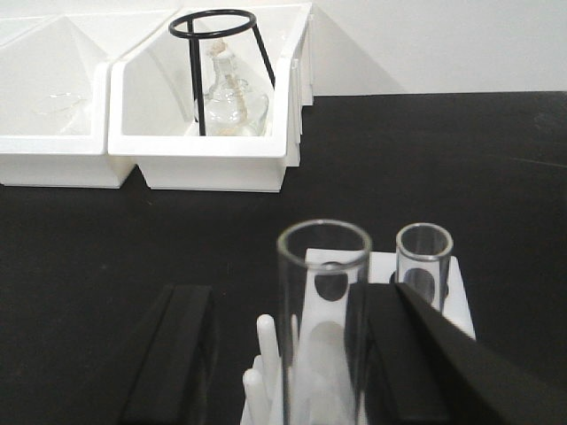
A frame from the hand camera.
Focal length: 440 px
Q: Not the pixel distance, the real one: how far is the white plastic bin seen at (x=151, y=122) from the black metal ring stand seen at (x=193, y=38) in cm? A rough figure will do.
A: 9 cm
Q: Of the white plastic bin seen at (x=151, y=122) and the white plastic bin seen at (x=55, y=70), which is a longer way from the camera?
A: The white plastic bin seen at (x=55, y=70)
